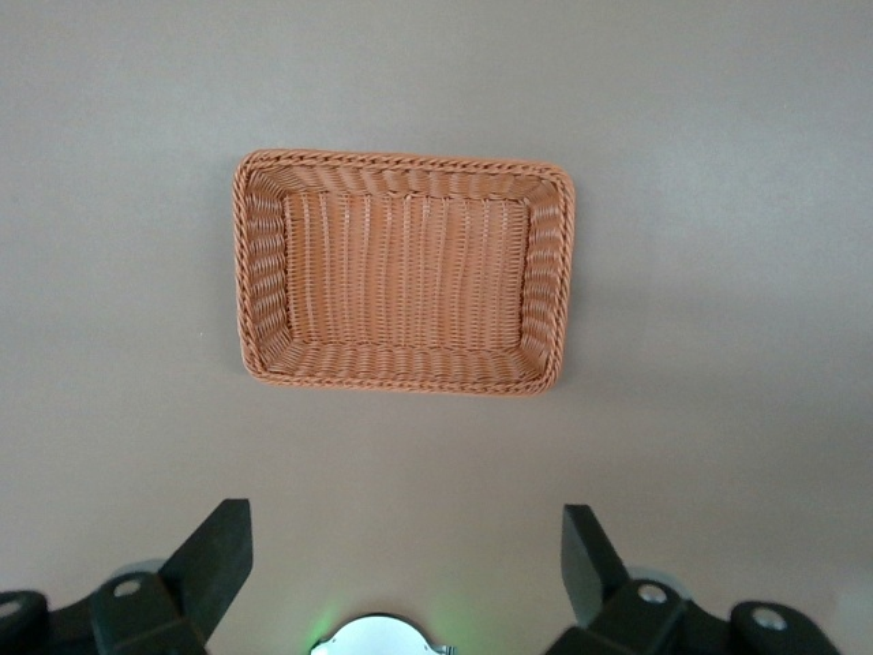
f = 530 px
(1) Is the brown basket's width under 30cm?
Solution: yes
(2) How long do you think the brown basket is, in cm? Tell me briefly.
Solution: around 34.5cm
